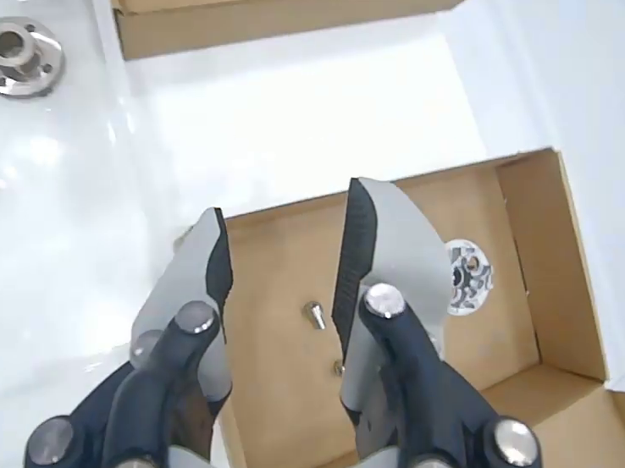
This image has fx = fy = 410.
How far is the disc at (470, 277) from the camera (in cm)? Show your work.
Actual size ≈ 5.5 cm
Edges: (468, 240), (472, 312)
Size in the image = √((472 - 468)² + (312 - 240)²) = 72 px
Distance = focal length × actual size / size in the image = 410 × 5.5 / 72 = 31.3 cm
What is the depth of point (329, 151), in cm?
34.7
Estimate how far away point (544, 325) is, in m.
0.370
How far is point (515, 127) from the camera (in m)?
1.221
